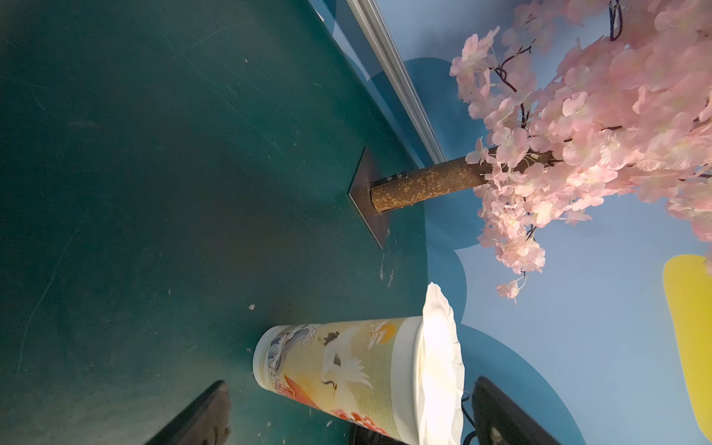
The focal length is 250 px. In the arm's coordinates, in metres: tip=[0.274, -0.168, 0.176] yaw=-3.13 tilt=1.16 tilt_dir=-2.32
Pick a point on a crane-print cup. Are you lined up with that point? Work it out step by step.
Crane-print cup: at (342, 368)
Spot straight below the gripper: (160, 341)
Error right in the image ≈ 0.073 m
Error up in the image ≈ -0.017 m
Image right, in the arm's axes = (cos(yaw), sin(yaw)) = (cos(-3.13), sin(-3.13)) = (-1.000, -0.012)
Image up, in the arm's axes = (-sin(yaw), cos(yaw)) = (0.012, -1.000)
Move = error right · image right + error up · image up = 0.073 · (-1.000, -0.012) + (-0.017) · (0.012, -1.000) = (-0.073, 0.016) m
Target = tip + move = (0.274, -0.168) + (-0.073, 0.016) = (0.201, -0.152) m
Length of the move = √((-0.073)² + 0.016²) = 0.075 m
Lined up (within 0.02 m)? 0.075 ≥ 0.02, so no
